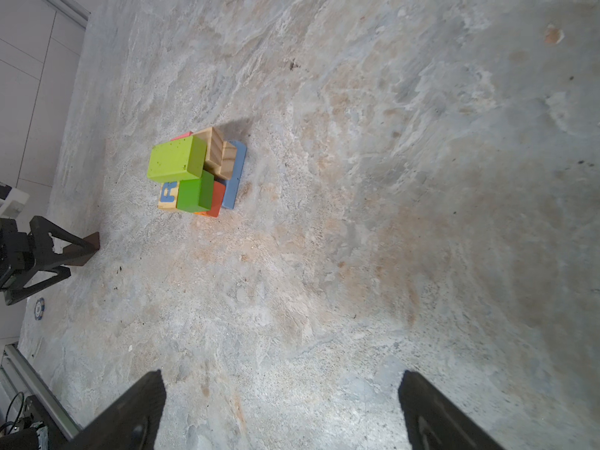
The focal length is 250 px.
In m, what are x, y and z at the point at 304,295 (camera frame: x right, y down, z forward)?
(0.003, 0.053, 0.198)

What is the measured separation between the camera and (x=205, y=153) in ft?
0.703

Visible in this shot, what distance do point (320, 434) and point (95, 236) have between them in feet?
1.383

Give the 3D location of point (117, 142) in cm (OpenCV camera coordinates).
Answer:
(-30.1, -12.6, 40.1)

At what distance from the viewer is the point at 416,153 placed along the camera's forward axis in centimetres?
18.0

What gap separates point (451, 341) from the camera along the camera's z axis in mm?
150

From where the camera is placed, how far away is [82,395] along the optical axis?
32.3 cm

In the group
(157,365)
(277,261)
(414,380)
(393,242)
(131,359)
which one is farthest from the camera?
(131,359)

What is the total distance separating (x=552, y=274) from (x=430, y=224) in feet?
0.194

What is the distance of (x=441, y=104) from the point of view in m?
0.179

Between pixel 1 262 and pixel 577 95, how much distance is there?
1.792 feet

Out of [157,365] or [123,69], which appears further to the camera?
[123,69]

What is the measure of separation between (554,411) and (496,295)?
5.3 centimetres

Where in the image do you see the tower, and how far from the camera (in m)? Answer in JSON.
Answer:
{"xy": [197, 175], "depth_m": 0.209}

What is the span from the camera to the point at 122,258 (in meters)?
0.334

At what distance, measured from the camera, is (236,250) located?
9.41 inches

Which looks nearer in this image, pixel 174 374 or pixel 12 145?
pixel 174 374

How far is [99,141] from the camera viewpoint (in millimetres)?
435
